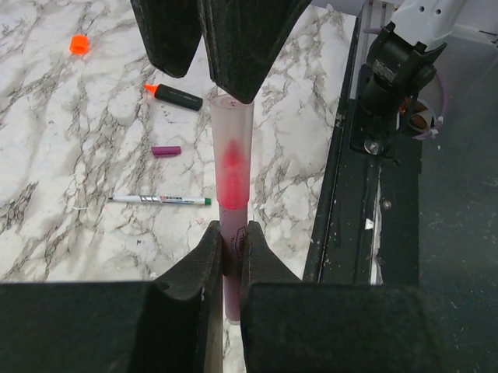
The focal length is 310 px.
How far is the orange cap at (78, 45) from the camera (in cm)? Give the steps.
Physical size ≈ 3.5 cm
Endpoints: (78, 34), (78, 54)
Size in pixels = 54 - 34 = 20 px
Distance from the camera = focal length * physical size / size in pixels = 310 * 3.5 / 20 = 54.2 cm
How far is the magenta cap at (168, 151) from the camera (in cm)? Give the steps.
Physical size ≈ 4.1 cm
Endpoints: (152, 151), (180, 151)
Size in pixels = 180 - 152 = 28 px
Distance from the camera = focal length * physical size / size in pixels = 310 * 4.1 / 28 = 45.4 cm
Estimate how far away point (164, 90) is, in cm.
48.4
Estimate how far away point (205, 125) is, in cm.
47.9
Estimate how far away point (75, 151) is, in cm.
43.8
